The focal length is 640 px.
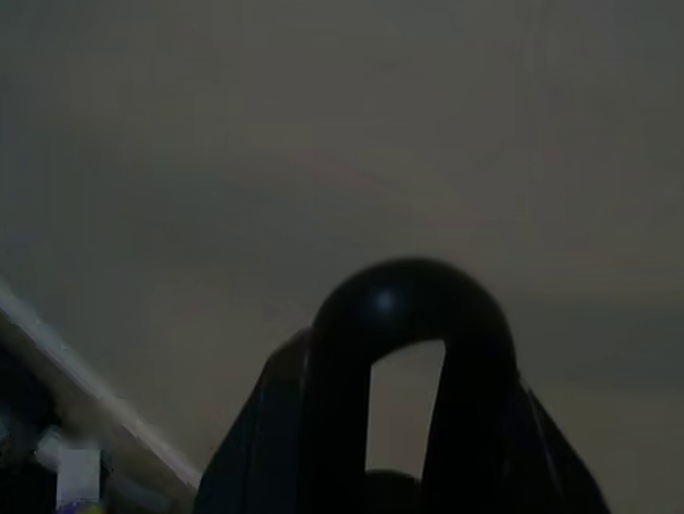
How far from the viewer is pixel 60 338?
823 millimetres

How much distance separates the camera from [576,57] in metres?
0.375

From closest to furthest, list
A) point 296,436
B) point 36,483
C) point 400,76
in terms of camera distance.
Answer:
1. point 296,436
2. point 400,76
3. point 36,483

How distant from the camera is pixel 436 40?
412 millimetres

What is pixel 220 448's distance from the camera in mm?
83

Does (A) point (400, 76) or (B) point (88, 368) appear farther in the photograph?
(B) point (88, 368)

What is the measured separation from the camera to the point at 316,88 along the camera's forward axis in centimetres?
47.2

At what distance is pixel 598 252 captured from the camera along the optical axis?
41.6cm

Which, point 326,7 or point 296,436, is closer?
point 296,436

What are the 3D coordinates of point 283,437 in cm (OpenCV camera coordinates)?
(-0.7, 2.1, 7.4)

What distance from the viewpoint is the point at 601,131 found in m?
0.385

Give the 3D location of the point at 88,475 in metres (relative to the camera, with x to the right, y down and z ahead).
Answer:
(-0.320, 0.276, 0.809)

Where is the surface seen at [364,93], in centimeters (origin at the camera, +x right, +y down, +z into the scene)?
(1.6, -11.7, 45.3)

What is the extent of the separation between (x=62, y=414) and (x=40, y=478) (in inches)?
3.64

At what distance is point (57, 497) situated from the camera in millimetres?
773

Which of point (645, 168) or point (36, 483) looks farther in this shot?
point (36, 483)

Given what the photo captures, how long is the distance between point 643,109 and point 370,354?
347 mm

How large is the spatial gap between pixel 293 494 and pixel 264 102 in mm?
461

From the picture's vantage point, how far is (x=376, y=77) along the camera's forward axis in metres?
0.444

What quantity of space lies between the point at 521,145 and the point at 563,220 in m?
0.056

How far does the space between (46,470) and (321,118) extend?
0.607 m

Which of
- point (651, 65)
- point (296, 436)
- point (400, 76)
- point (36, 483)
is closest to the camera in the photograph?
point (296, 436)

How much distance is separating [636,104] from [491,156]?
3.65 inches
